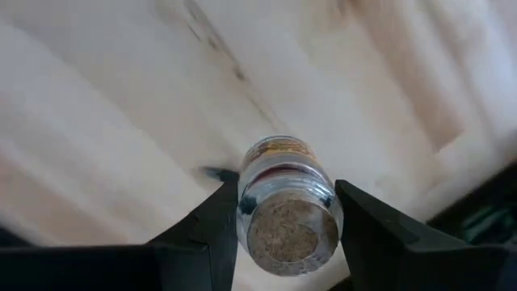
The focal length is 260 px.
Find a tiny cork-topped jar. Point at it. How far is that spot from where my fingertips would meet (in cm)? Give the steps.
Where the fingertips would meet: pixel (288, 191), depth ≈ 10.9 cm
Tiny cork-topped jar: pixel (289, 210), depth ≈ 7.4 cm
Forward = object depth - fingertip depth = 7.4 - 10.9 = -3.5 cm
Right of the fingertips ≈ -0.3 cm
Down from the fingertips ≈ 0.0 cm
Straight-line distance = √(forward² + right² + down²) = √((-3.5)² + (-0.3)² + 0.0²) = 3.5 cm
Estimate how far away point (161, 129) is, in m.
0.193
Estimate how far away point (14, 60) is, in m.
0.166
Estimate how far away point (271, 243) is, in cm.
7.7
